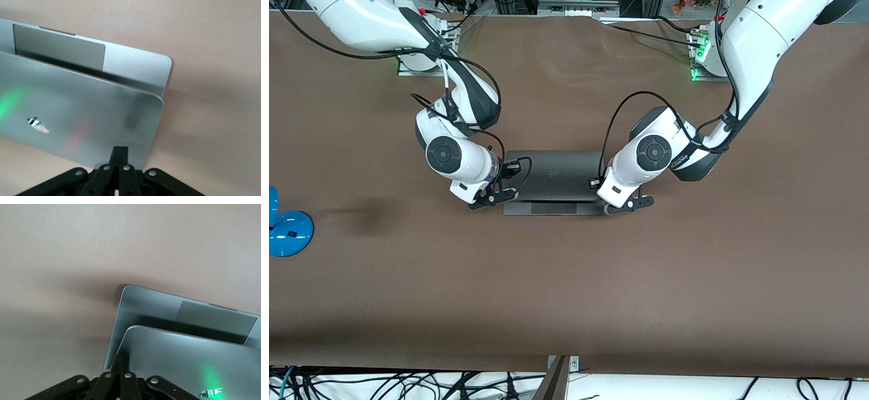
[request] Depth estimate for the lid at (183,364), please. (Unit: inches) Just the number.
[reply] 7.4
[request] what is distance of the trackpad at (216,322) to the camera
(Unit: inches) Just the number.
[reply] 9.4
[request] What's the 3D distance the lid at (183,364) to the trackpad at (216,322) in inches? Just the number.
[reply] 3.7
